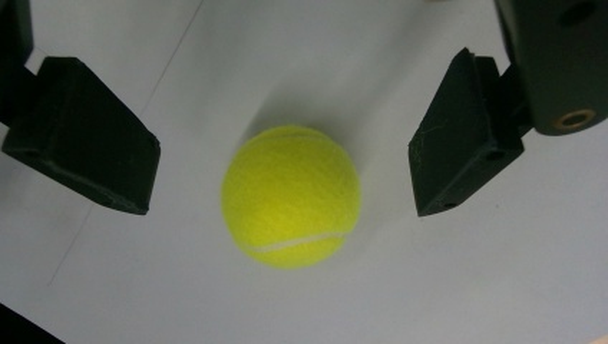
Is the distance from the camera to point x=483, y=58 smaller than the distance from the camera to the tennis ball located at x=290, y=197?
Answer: yes
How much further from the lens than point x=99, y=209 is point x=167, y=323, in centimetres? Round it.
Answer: around 3 cm
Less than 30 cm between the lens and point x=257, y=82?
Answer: yes
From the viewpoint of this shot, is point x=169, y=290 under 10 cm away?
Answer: no
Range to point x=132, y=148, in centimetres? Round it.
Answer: around 9 cm
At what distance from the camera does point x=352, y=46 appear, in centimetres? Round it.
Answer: around 15 cm
